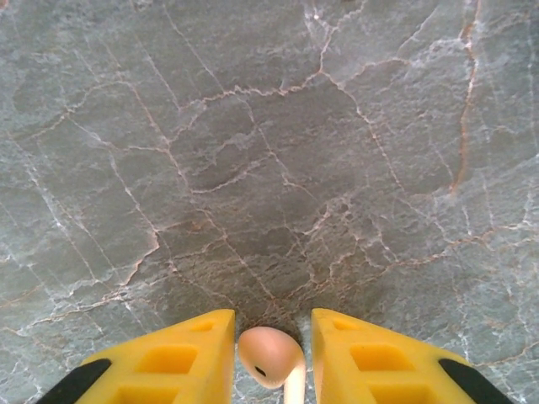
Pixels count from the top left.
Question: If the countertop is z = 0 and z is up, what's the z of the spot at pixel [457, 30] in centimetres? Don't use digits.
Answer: zero centimetres

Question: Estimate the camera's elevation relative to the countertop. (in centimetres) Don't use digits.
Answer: eight centimetres

